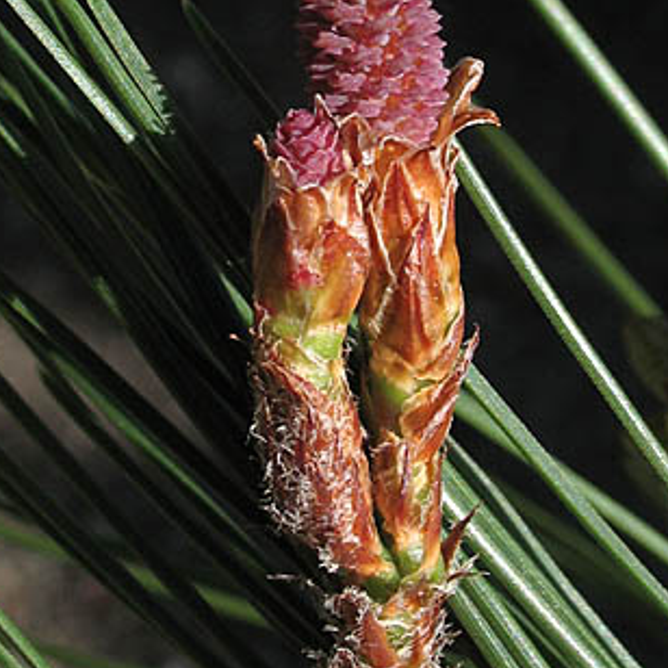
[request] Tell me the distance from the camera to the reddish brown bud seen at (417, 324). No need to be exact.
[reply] 13 centimetres.
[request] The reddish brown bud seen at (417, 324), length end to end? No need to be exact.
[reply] 3 centimetres.
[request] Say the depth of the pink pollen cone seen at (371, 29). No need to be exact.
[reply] 13 centimetres.
